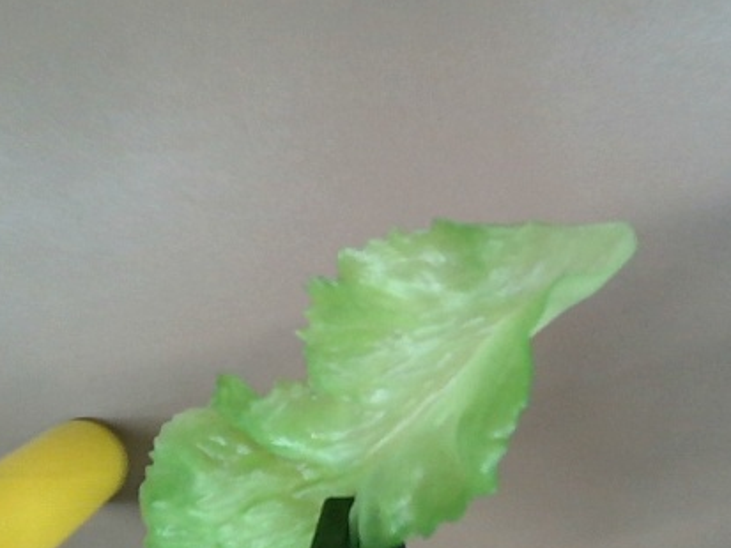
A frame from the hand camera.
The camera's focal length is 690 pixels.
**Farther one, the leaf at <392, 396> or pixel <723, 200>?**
It's pixel <723, 200>.

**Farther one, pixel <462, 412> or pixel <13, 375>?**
It's pixel <13, 375>.

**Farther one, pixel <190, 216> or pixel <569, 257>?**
It's pixel <190, 216>.

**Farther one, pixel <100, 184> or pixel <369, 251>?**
It's pixel <100, 184>.

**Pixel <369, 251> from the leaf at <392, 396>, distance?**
~40 mm

